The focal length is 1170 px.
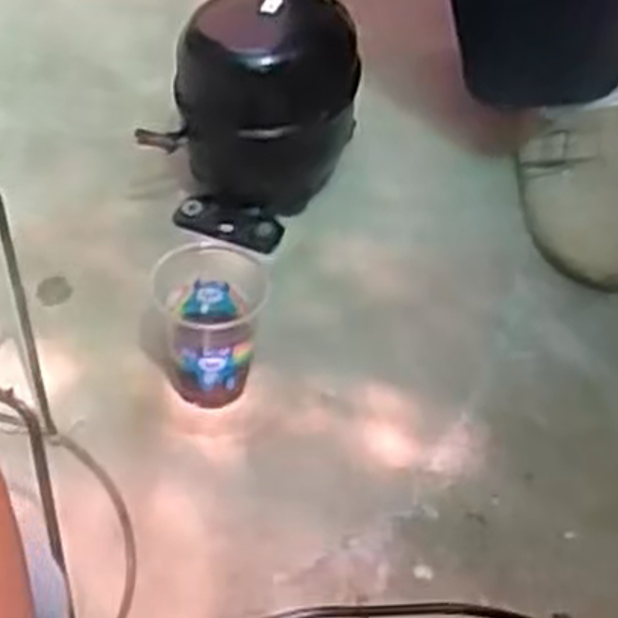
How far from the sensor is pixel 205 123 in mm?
946

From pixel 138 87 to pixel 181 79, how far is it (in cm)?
23.0

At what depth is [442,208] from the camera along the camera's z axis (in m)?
1.044

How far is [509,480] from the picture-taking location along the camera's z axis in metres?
0.854

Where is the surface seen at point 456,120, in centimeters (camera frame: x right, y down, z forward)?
(15.2, -19.6, 124.0)

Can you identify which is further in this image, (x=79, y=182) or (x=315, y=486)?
(x=79, y=182)

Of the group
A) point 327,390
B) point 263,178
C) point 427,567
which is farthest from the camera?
point 263,178

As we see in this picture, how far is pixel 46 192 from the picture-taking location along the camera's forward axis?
1.073 m

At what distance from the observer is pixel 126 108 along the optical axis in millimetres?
1121

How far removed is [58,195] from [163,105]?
12.8cm

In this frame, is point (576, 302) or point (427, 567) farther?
point (576, 302)

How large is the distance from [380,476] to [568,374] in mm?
177

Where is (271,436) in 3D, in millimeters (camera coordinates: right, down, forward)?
(-29, 96, 872)

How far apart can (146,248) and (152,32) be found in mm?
345

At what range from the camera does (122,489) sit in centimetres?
83.0

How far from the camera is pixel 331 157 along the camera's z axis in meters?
0.986

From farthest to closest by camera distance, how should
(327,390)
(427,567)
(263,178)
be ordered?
(263,178)
(327,390)
(427,567)

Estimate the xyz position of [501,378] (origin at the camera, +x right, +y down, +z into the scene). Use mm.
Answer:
(147, 54, 912)

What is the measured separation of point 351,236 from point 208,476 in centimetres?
27.4

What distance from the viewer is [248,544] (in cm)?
80.2

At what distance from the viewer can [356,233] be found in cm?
102.3

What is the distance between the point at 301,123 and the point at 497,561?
364mm
